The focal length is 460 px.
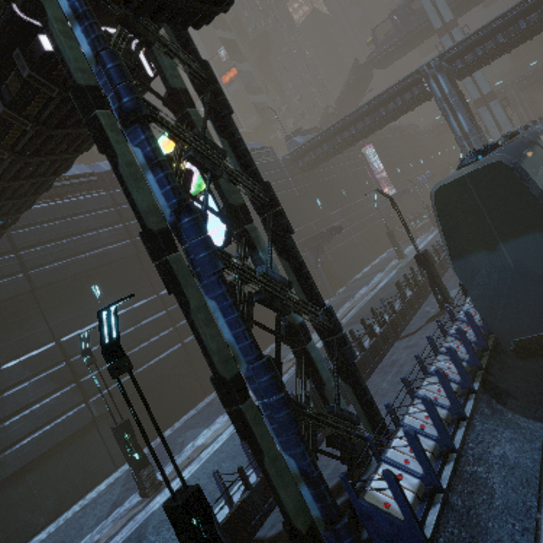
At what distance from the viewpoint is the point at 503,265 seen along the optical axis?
12766 mm

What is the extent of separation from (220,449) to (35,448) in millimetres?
7159

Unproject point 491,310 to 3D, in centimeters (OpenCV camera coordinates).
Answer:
(603, 103, 1328)

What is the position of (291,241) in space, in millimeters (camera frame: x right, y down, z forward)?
(410, -688, 10075)

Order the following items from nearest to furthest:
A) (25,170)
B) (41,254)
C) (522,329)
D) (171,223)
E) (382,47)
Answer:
(171,223) < (25,170) < (522,329) < (41,254) < (382,47)

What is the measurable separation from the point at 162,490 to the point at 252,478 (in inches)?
157

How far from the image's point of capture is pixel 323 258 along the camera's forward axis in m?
37.9

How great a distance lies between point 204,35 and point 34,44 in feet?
238

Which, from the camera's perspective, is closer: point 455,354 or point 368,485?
point 368,485

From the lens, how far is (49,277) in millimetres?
19761

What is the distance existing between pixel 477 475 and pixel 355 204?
38.5 meters

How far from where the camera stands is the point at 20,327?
18.4m

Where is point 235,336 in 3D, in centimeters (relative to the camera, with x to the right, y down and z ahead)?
(-65, 110, 806)

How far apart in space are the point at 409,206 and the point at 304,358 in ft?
167

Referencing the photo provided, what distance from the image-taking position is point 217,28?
72.6m

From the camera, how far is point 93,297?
838 inches

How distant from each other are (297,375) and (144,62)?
812cm

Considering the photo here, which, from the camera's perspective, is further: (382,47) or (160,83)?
(382,47)

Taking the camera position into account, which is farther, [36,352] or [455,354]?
[36,352]

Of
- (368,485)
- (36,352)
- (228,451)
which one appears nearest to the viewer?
(368,485)

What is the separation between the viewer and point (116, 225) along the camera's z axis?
23662 millimetres

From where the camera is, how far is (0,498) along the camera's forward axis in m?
16.1

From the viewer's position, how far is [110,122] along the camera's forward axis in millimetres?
8342
